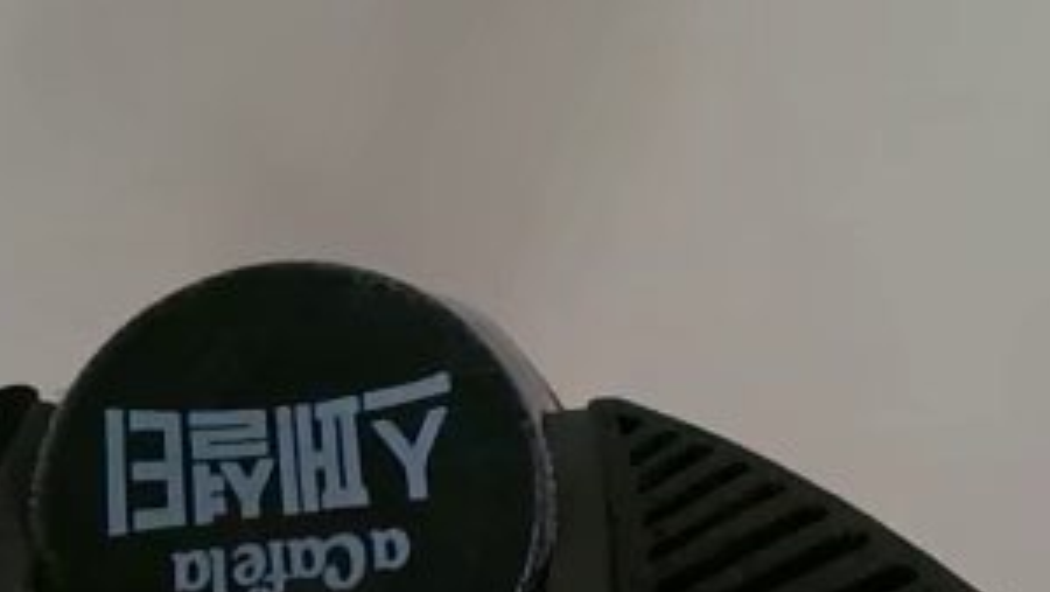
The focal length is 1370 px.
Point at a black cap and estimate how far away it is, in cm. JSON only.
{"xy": [292, 492], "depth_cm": 10.3}
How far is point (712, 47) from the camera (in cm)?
35.9
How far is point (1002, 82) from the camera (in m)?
0.35
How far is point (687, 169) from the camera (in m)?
0.34
